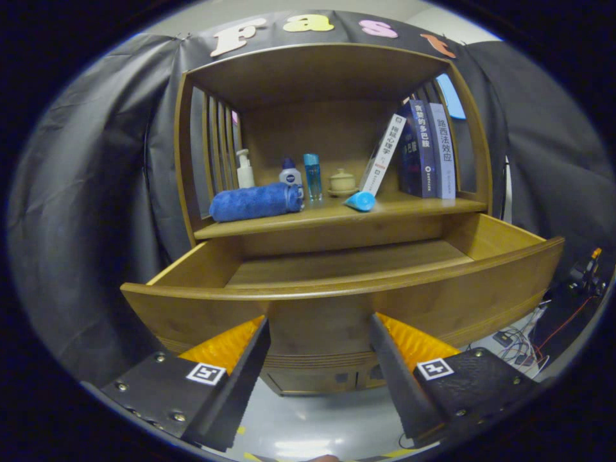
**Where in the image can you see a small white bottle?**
[290, 174]

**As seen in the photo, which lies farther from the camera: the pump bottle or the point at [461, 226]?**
the pump bottle

